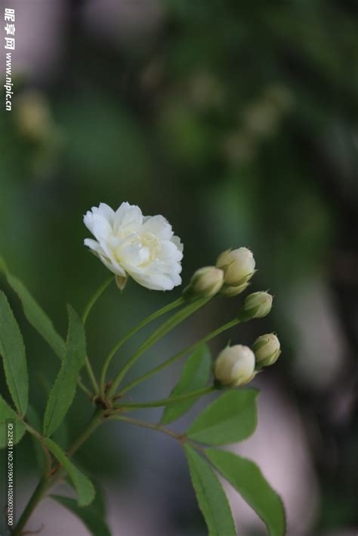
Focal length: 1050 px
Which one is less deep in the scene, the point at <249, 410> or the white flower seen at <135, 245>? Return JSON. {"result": "white flower seen at <135, 245>"}
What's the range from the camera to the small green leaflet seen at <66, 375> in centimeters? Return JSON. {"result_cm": 24.6}
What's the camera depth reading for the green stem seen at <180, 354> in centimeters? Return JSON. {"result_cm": 25.3}
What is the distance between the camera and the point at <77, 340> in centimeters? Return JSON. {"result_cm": 24.3}
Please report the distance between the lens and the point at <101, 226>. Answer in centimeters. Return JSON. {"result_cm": 25.4}
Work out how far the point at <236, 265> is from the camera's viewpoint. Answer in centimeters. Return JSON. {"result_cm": 26.0}
